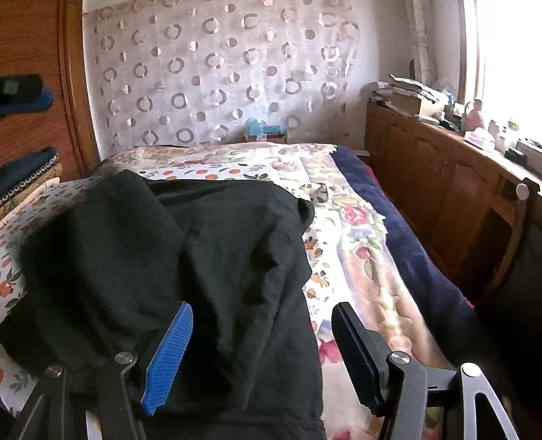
Let me know the depth of pixel (307, 113). Measure in feet. Tell me briefly.
Answer: 6.9 feet or so.
What's the z-distance of pixel (389, 168) from the camera? Measure in feet. Tell me briefly.
Answer: Depth: 5.9 feet.
Give the depth of the navy blanket located at (404, 239) relative to the camera. Measure in feet. Tell me briefly. Not visible? Then just say skip.
Answer: The depth is 2.4 feet.
